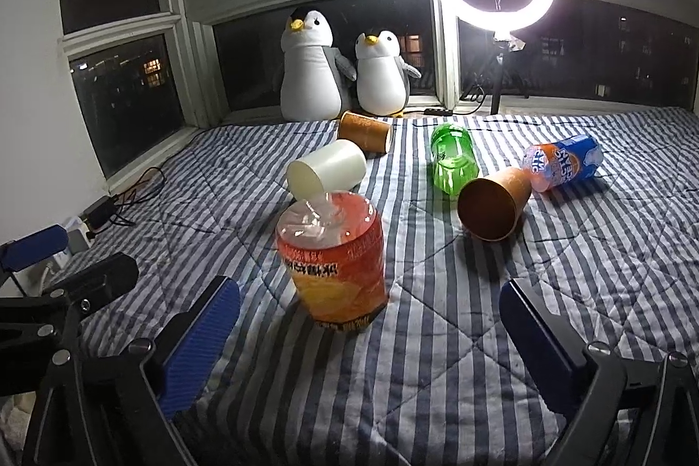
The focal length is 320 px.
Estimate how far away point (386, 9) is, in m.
0.730
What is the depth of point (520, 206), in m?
0.319
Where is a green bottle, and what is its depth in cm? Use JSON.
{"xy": [452, 161], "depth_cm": 40.7}
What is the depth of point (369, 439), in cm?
17.6
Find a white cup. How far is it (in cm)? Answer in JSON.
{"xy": [336, 165], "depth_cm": 42.4}
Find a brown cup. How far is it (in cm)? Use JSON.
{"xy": [490, 203], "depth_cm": 34.8}
